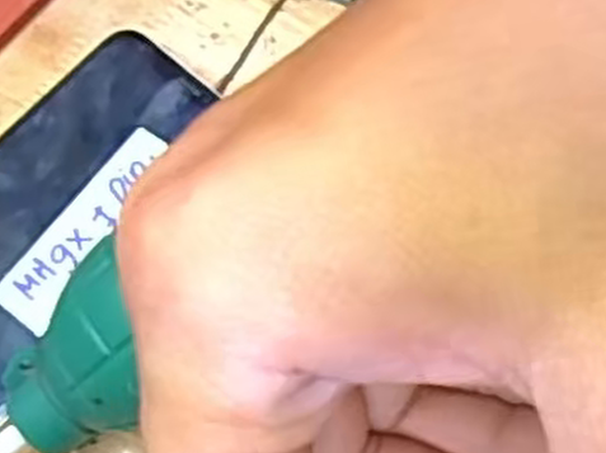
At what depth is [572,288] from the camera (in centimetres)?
10.1

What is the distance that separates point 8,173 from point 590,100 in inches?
10.50

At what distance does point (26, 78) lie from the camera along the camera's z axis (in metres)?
0.355

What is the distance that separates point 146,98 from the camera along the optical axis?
338mm

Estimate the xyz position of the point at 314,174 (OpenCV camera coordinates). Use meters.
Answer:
(0.001, -0.005, 0.101)

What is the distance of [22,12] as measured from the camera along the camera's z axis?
35.8cm

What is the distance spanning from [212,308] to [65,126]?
0.247 metres

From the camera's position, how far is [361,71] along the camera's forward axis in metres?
0.105

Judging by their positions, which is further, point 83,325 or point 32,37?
point 32,37

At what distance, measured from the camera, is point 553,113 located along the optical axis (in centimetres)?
9.9

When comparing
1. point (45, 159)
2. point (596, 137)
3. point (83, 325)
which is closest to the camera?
point (596, 137)

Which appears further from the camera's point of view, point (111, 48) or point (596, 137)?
point (111, 48)

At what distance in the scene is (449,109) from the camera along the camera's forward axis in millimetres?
100

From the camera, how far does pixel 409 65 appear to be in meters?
0.104

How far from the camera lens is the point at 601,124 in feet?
0.320

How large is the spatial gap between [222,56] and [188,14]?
0.89 inches

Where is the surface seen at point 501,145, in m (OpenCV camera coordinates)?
(0.020, -0.008, 0.099)

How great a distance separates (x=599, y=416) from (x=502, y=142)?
3.3cm

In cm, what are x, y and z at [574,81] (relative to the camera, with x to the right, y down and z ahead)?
(2.8, -1.5, 9.9)

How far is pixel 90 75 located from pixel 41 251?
67mm

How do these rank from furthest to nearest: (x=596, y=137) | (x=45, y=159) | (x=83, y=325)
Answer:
(x=45, y=159), (x=83, y=325), (x=596, y=137)

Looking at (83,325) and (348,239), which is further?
(83,325)

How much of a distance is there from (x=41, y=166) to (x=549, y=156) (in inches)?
10.22
